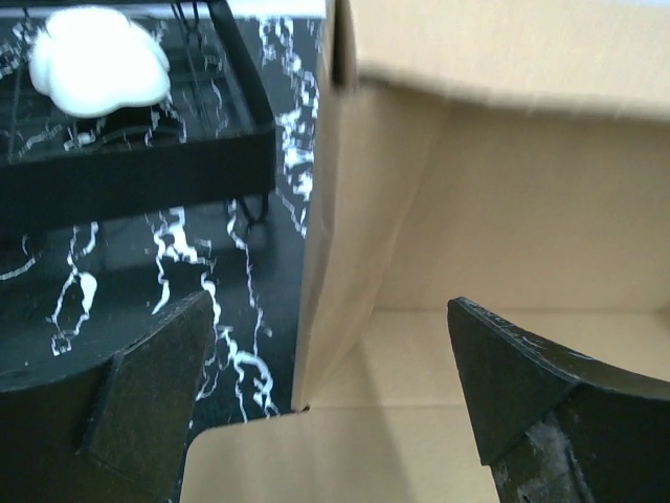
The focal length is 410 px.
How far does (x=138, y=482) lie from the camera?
9.5 centimetres

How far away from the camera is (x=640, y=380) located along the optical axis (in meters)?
0.074

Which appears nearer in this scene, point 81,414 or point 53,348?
point 81,414

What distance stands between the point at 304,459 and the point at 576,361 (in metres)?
0.146

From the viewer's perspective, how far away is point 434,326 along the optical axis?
9.69 inches

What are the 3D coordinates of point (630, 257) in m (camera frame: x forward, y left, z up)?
(0.218, -0.159, -0.001)

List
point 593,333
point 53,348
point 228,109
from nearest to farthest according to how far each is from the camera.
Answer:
1. point 53,348
2. point 593,333
3. point 228,109

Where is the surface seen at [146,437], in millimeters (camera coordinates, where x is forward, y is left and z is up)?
(97, 46, -44)

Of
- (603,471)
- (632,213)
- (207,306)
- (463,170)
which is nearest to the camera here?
(603,471)

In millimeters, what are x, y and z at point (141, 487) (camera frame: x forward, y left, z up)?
(96, 46, -55)

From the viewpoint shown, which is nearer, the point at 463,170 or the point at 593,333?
the point at 463,170

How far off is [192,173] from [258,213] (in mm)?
65

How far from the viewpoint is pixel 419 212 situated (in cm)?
18.1

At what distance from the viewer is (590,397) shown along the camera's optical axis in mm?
71

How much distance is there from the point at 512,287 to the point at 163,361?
19.8cm

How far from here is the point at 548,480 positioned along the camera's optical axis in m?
0.085

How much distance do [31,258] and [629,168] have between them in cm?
31.6

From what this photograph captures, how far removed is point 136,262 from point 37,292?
55 millimetres

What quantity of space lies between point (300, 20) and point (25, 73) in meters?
0.277

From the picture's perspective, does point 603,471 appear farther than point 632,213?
No

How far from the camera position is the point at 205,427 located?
20.0 cm

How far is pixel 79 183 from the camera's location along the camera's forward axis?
208 mm

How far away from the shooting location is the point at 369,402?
0.214 meters
